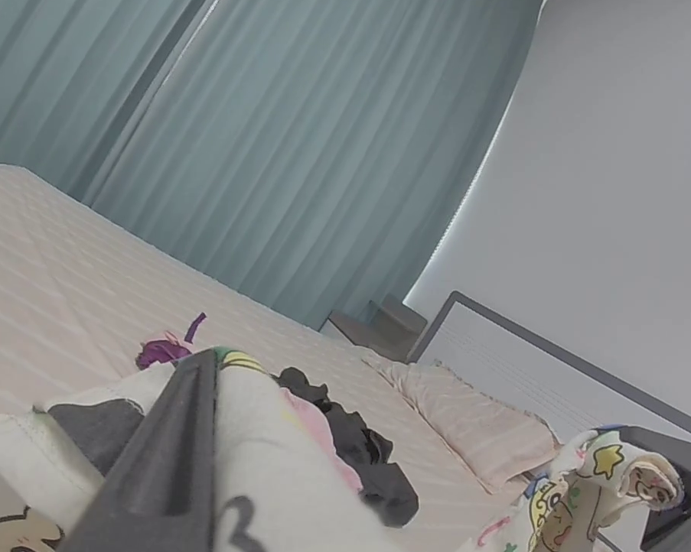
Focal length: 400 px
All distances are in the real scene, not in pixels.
distance from pixel (335, 319) to pixel (522, 459) is roughly 4 feet
The estimated distance from pixel (57, 110) to pixel (438, 344) is 7 feet.
The camera sees pixel (255, 336) at a depth of 4 feet.
The straight-line distance between pixel (255, 336) and pixel (431, 341) is 4 feet.
The range from the camera to pixel (503, 49) is 7 feet.
From the camera's viewpoint, the farther of pixel (57, 110) and pixel (438, 344) is pixel (438, 344).
Relative to the camera, pixel (522, 459) sits at a depth of 4 feet.
The range from the camera to pixel (335, 319) is 7 feet.
